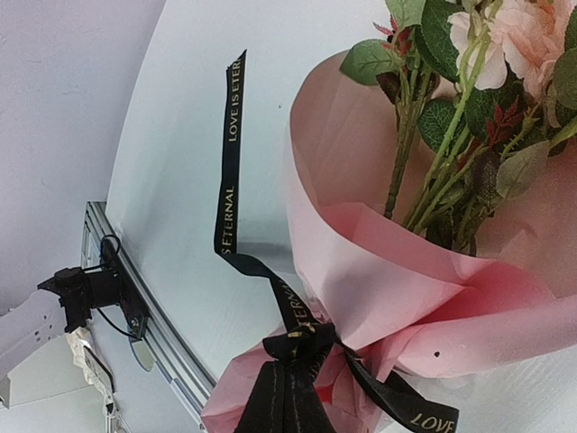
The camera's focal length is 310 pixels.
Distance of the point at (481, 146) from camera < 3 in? no
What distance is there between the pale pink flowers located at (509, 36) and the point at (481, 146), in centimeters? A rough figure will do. 6 cm
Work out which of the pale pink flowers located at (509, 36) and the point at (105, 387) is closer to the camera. the pale pink flowers located at (509, 36)
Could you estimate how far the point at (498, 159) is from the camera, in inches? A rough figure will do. 5 in
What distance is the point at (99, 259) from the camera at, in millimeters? 552 mm
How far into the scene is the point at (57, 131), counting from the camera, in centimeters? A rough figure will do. 42 cm
